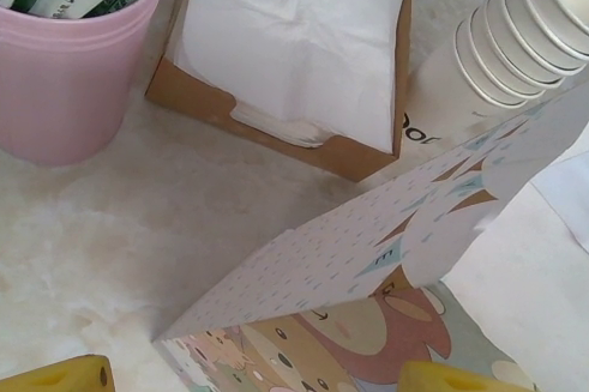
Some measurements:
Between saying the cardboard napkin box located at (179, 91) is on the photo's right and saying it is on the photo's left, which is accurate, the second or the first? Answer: the second
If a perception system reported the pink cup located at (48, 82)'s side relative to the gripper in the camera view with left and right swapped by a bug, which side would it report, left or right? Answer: right
